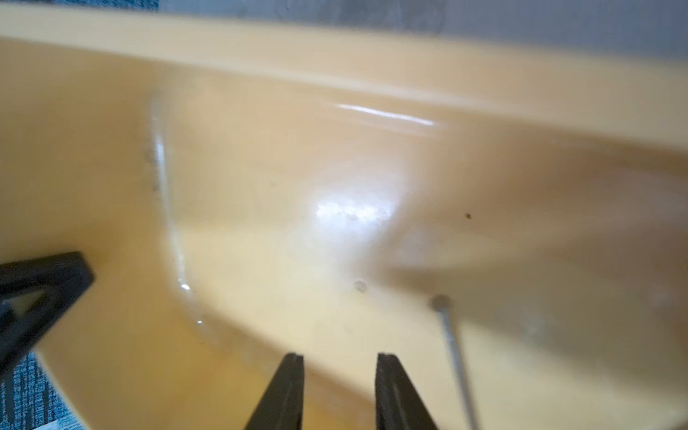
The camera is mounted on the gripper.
Work out how far the spot at pixel <430, 425> is from the spot at pixel <283, 155>. [centimeters] Just the number.
8.2
What's the distance to the spot at pixel <94, 312> from the camera position? [centimeters] Just the number.
14.3
Which one is closer up, the spot at pixel <302, 148> or the spot at pixel <503, 5>?
spot at pixel <302, 148>
What depth would a depth sensor at the camera report for the spot at pixel <49, 409>? [centimeters] Just the number.
49.8
Please tell me the depth of the spot at pixel <283, 155> as seen from the camera. [centimeters] Just the number.
10.7
I'd like the distance from the camera to the spot at pixel <80, 292>. [centimeters] Just the number.
13.4
Say whether the spot at pixel <430, 425> is located less than 3.2 cm from the camera that shot this.
Nope
